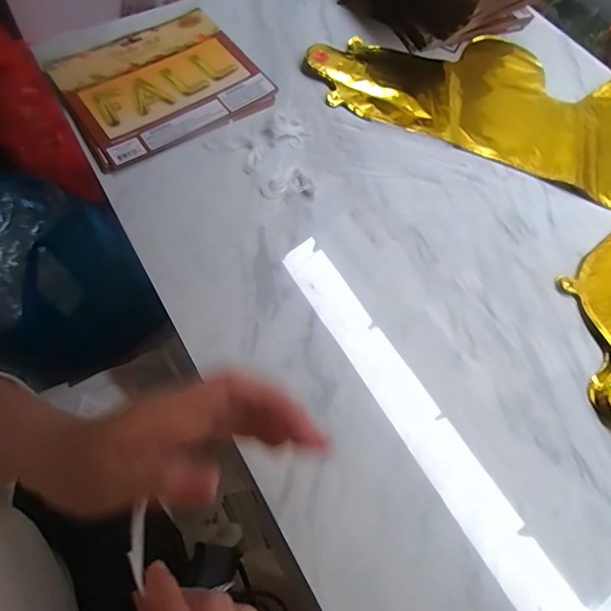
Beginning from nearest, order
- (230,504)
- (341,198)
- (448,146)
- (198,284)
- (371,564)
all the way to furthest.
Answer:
(371,564) → (198,284) → (341,198) → (448,146) → (230,504)

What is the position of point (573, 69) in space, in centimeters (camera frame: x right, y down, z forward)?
(32.4, -28.7, 55.0)

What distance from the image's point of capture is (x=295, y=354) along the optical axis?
14.99 inches

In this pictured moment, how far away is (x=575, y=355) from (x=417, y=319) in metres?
0.132

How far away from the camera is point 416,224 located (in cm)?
44.1

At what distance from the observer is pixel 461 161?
47.5 cm

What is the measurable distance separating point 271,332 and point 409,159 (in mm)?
233

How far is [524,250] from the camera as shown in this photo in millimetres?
449

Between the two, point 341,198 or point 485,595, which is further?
point 341,198

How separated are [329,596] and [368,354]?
16.4cm

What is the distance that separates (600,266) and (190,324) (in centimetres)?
37.5

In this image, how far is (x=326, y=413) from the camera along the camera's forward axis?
0.359 metres

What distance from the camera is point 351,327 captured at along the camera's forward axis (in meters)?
0.390

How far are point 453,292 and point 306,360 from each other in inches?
5.83

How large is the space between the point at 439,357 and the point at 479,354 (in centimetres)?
3.4

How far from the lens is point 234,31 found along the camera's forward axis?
52.7 centimetres

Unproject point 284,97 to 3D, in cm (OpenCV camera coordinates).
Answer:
(-2.3, -22.7, 47.3)

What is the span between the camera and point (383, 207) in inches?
17.27

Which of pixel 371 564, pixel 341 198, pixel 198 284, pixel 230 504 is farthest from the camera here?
pixel 230 504

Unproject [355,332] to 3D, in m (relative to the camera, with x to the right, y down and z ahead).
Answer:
(0.041, 0.021, 0.389)

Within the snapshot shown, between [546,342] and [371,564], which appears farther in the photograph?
[546,342]

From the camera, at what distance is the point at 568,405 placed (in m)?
0.392

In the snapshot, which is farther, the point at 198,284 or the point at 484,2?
the point at 484,2
